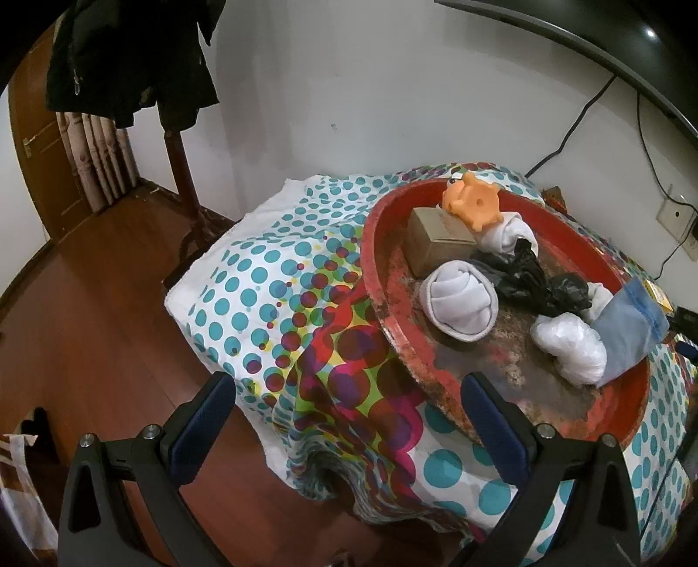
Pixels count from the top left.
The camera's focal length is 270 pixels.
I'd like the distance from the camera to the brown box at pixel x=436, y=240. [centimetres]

19.0

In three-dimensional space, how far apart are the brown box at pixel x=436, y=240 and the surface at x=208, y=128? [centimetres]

106.5

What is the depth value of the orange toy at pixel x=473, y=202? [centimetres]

20.6

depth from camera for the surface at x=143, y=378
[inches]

28.7

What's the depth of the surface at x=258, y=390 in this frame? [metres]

0.299

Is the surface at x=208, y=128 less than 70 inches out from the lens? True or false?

True.

